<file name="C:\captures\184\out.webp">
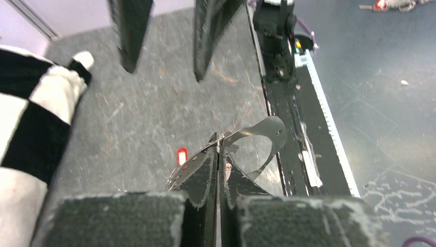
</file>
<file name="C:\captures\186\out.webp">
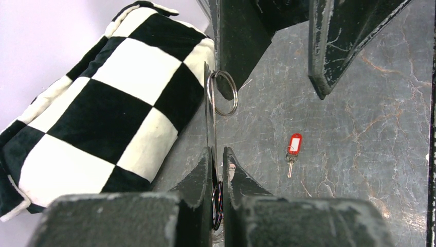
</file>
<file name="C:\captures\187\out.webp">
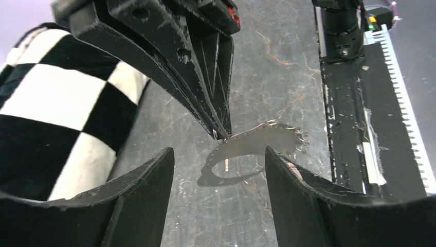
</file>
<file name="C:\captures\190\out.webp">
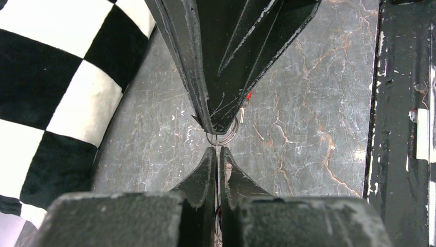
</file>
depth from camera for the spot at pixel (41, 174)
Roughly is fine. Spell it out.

Thirty-nine centimetres.

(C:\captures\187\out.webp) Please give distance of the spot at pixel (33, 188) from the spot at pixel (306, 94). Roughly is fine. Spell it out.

Fifty-seven centimetres.

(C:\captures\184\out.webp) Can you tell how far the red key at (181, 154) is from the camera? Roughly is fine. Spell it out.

Forty-nine centimetres.

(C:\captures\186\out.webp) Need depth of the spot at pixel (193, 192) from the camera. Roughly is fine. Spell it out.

Eight centimetres.

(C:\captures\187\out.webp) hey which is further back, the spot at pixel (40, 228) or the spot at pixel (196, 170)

The spot at pixel (196, 170).

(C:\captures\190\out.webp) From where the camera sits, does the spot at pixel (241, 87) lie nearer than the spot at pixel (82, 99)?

Yes.

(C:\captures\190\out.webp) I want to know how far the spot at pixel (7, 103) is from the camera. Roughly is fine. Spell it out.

Thirty-seven centimetres.

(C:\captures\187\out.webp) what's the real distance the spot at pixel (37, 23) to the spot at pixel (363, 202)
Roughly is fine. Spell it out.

Eighty-nine centimetres.

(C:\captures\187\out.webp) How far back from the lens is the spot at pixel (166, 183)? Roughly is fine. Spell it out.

Thirteen centimetres.

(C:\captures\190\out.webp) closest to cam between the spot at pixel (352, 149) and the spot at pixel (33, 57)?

The spot at pixel (352, 149).

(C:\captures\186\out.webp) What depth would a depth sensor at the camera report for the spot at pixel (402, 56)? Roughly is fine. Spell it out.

Forty-three centimetres.

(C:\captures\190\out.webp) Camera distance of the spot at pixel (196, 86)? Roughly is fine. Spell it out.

Ten centimetres.

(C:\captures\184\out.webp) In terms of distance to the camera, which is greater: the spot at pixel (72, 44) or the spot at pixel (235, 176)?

The spot at pixel (72, 44).

